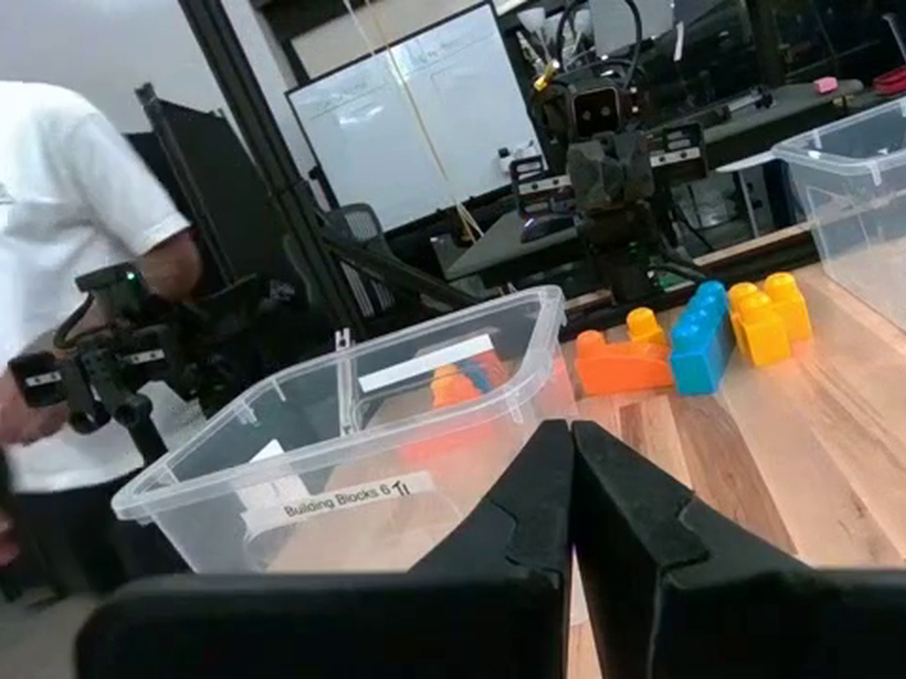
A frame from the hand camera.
Relative to the end effector, the blue block at [704, 340] falls on the right.
The axial distance from the jaws to the blue block at [704, 340] is 392 mm.
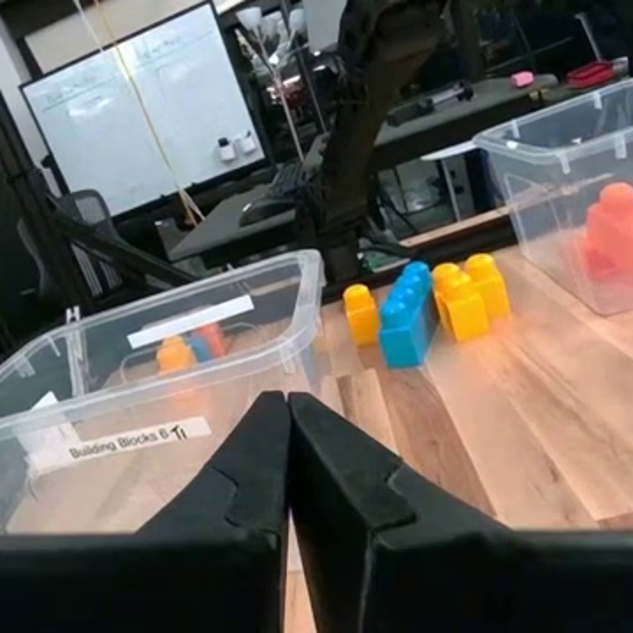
Relative to the end effector, the blue block at [408, 313] falls on the right.
The axial distance from the jaws to the blue block at [408, 313] is 395 mm.
